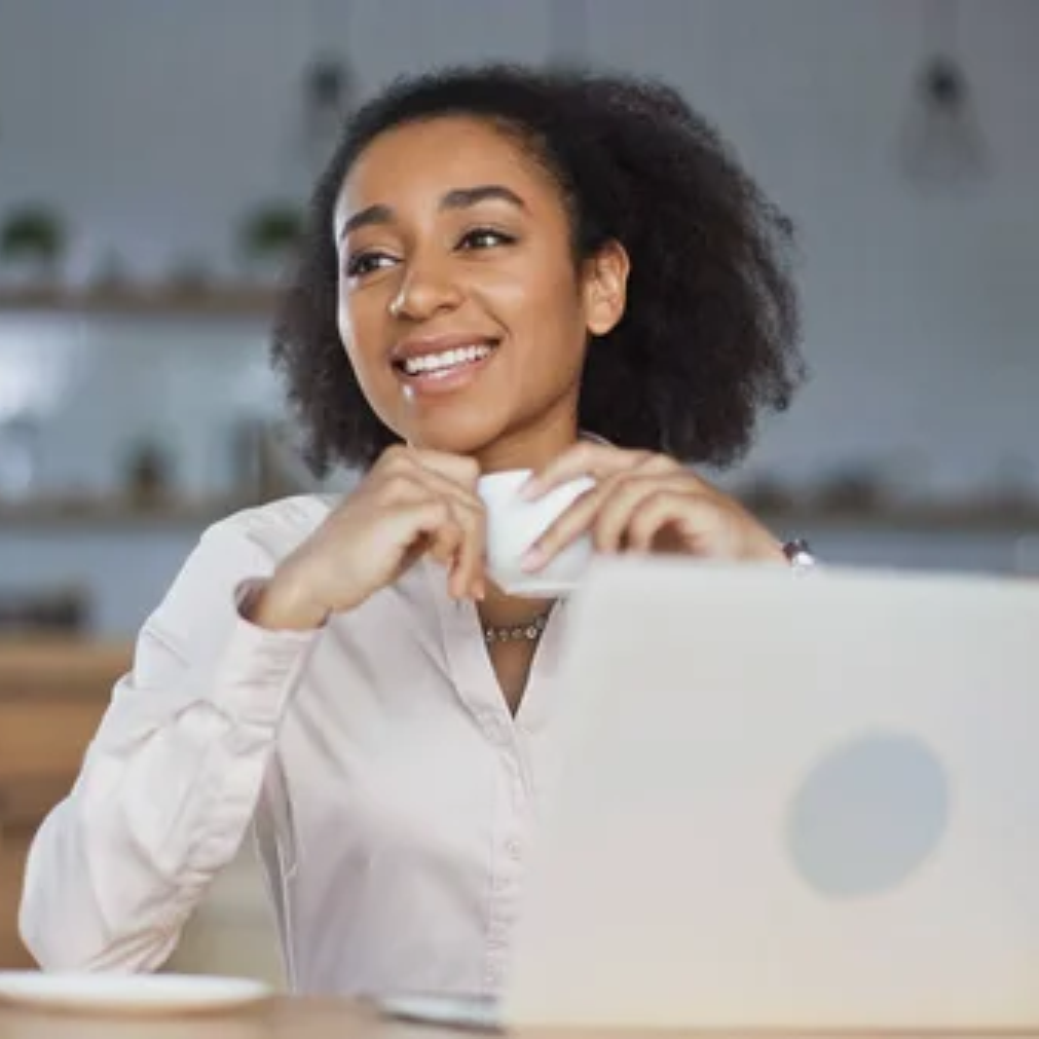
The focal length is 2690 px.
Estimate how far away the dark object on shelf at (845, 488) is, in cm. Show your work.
Edge pixels: (815, 492), (887, 492)
Physical size ≈ 18.5 cm
Apparent size = 887 - 815 = 72 px
Depth = focal length · physical size / apparent size = 2690 · 18.5 / 72 = 691.2 cm
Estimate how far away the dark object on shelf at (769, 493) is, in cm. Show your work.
Edge pixels: (737, 496), (793, 496)
Physical size ≈ 14.1 cm
Apparent size = 793 - 737 = 56 px
Depth = focal length · physical size / apparent size = 2690 · 14.1 / 56 = 677.3 cm
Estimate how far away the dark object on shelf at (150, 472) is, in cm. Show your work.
Edge pixels: (147, 441), (147, 510)
Physical size ≈ 17.4 cm
Apparent size = 510 - 441 = 69 px
Depth = focal length · physical size / apparent size = 2690 · 17.4 / 69 = 678.3 cm
